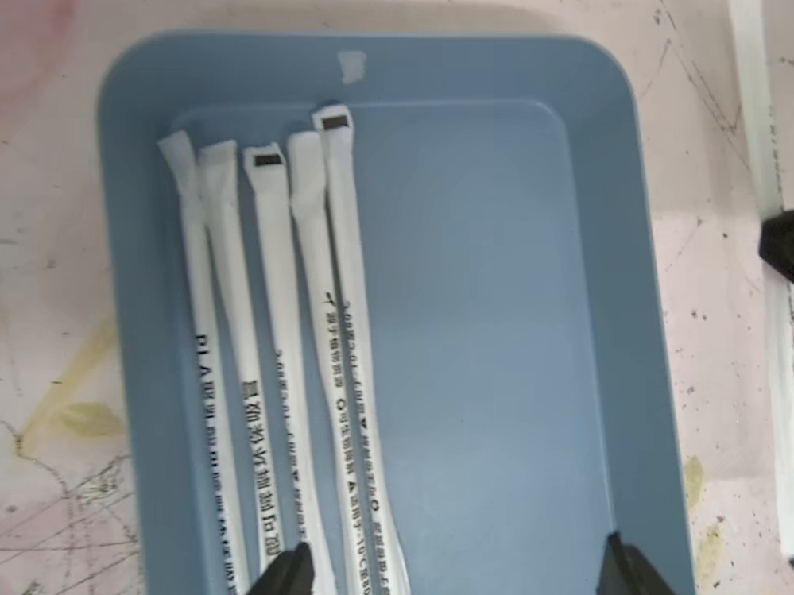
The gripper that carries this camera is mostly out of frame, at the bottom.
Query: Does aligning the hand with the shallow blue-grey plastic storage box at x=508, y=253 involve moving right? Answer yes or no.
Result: yes
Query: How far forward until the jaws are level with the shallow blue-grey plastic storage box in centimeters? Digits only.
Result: 14.8
